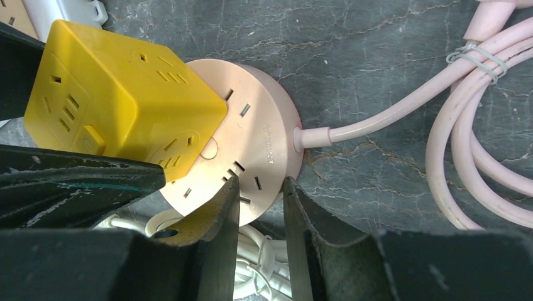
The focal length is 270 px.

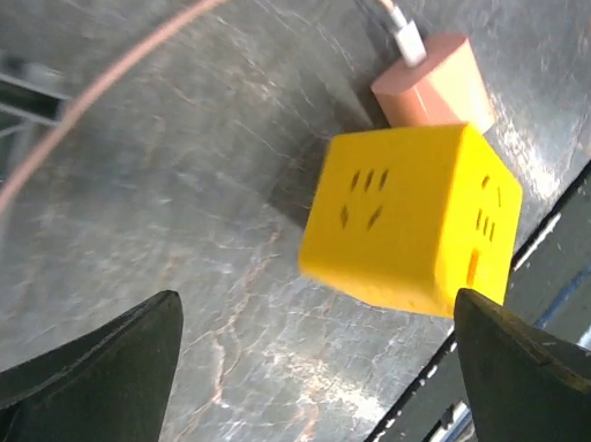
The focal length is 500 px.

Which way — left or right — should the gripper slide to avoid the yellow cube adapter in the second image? left
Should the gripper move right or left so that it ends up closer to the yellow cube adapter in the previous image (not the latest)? left
